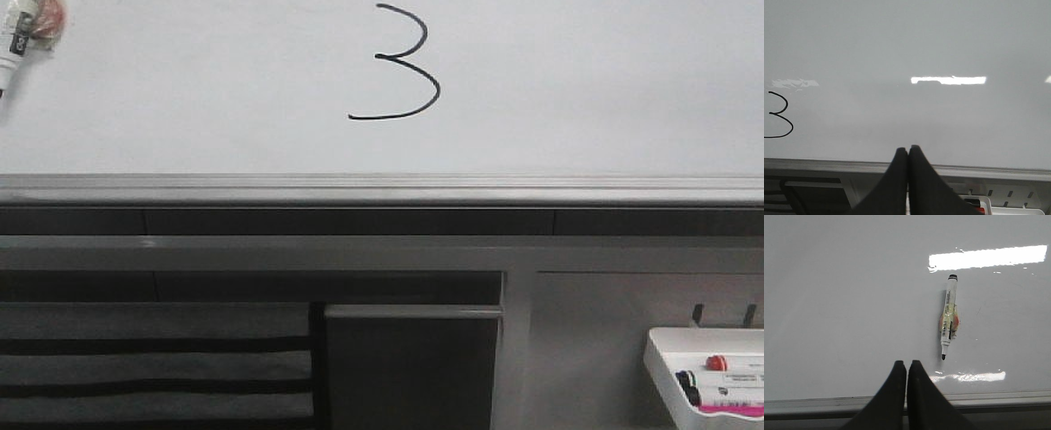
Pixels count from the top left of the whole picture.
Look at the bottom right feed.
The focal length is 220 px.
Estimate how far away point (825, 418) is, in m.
0.319
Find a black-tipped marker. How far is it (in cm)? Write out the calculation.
Location: (949, 317)
Opposite edges: (943, 359), (952, 274)
Span in pixels = √((952 - 943)² + (359 - 274)²) = 85 px
Actual span ≈ 14.1 cm
Distance from the camera = focal length · actual span / span in pixels = 220 · 14.1 / 85 = 36.5 cm
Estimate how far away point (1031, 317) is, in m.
0.357
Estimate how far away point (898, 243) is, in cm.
41.8
